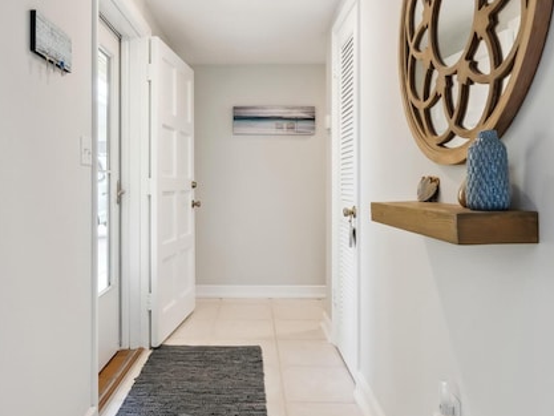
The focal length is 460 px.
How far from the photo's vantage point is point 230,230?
14.7ft

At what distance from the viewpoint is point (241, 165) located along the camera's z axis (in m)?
4.45

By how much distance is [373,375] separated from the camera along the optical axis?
2.12 metres

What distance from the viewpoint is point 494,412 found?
1075mm

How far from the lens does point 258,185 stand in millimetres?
4467

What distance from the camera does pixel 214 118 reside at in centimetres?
442

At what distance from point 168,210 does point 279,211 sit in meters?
1.53

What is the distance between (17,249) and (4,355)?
31 centimetres

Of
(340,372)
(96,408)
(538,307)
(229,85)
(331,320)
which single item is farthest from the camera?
(229,85)

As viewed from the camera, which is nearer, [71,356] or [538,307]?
[538,307]

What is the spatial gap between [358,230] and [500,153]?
145 centimetres

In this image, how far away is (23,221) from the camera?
136cm

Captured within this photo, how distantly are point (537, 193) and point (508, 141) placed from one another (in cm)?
15

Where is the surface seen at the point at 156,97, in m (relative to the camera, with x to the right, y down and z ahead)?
(-0.80, -0.73, 2.95)

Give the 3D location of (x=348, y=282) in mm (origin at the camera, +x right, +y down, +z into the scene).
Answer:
(402, 424, 2671)

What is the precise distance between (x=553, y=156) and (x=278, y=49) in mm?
3390

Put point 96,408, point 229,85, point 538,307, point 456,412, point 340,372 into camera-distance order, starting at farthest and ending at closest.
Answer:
point 229,85 > point 340,372 > point 96,408 > point 456,412 > point 538,307

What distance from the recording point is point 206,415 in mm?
2148

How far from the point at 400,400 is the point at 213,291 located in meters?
2.91

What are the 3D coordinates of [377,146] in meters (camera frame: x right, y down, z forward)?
(0.43, -0.27, 2.04)

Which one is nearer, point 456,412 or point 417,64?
point 456,412

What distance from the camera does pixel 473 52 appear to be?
1.14 m

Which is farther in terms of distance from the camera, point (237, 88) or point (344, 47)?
point (237, 88)
